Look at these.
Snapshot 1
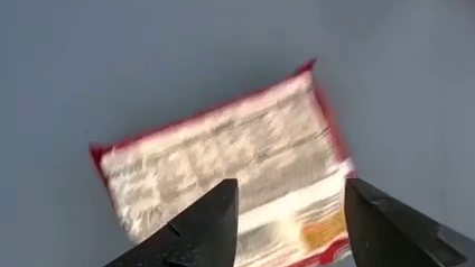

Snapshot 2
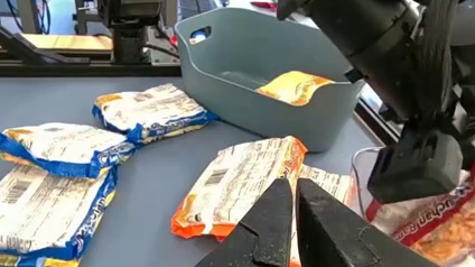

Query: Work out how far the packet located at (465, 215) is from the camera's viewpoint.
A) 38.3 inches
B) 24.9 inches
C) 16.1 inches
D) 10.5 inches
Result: D)
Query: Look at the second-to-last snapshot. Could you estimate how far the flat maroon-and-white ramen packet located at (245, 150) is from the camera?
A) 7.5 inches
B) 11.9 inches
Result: A)
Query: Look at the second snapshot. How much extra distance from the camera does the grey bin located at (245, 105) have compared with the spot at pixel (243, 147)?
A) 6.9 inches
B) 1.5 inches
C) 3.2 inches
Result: C)
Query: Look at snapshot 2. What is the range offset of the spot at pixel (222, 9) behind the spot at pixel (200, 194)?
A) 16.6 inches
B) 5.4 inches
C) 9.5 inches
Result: C)
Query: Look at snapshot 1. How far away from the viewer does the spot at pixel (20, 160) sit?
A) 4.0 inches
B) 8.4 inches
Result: B)
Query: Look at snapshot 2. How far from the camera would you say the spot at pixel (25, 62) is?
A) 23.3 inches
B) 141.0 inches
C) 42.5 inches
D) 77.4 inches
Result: A)
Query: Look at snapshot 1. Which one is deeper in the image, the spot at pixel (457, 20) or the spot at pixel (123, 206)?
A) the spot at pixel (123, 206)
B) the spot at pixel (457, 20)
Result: B)
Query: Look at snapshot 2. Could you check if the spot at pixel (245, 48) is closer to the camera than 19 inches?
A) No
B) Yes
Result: A)
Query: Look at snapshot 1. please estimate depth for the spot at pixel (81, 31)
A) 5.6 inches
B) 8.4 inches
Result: B)
